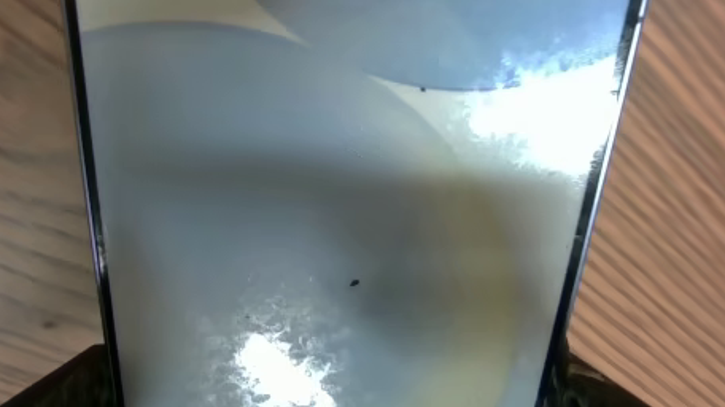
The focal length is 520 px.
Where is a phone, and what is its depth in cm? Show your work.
Position in the image: (353, 62)
Edge pixels: (86, 190), (600, 190)
Size in the image = 600 - 86 = 514 px
Actual size ≈ 7.7 cm
Depth = focal length × actual size / size in the image = 520 × 7.7 / 514 = 7.8 cm
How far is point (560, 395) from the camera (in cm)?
8.5
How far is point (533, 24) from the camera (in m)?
0.070
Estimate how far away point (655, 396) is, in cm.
18.0
